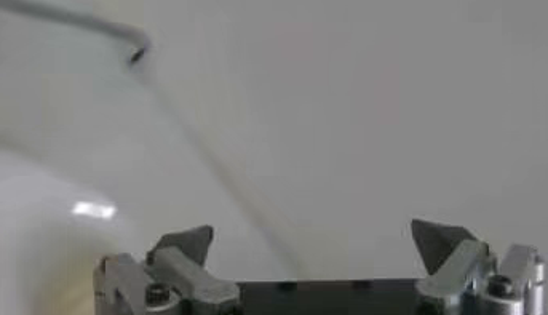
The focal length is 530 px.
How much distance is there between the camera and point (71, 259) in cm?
39.9

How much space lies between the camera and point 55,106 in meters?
0.51

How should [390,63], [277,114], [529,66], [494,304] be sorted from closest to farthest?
1. [494,304]
2. [529,66]
3. [390,63]
4. [277,114]

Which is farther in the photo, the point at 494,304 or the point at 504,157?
the point at 504,157

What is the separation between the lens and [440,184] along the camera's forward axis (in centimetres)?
49.8

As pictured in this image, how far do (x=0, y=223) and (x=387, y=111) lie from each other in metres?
0.34

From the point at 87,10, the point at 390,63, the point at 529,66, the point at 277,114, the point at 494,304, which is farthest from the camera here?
the point at 87,10

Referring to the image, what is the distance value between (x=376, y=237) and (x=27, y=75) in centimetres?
37.5

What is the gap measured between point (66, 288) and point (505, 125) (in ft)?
1.25

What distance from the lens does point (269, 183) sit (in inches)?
22.87

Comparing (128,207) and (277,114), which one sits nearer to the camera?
(128,207)

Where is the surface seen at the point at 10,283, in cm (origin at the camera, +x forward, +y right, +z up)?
(36.1, -17.3, -8.3)

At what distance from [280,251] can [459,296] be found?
443 mm

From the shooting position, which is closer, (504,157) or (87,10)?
(504,157)

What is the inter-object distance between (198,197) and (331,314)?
0.41 meters

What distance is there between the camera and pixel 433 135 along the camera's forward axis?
49.1cm

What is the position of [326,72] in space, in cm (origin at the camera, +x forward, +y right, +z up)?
(52.4, 5.4, 8.5)

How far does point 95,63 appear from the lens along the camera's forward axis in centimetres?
58.7

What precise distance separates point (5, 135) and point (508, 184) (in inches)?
17.24

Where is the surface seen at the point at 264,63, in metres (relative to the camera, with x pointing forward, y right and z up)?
(0.553, -0.009, 0.100)

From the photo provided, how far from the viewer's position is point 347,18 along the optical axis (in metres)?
0.50

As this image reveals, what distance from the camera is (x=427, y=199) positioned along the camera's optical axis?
0.51 meters

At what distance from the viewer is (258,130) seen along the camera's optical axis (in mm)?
573
